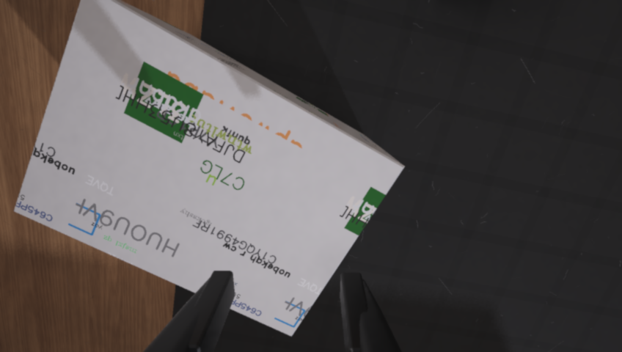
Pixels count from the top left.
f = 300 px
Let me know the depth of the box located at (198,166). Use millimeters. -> About 125 millimeters.
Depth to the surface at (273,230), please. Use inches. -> Somewhere near 5.2 inches.
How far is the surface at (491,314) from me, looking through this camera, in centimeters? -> Close to 26.3 centimeters.
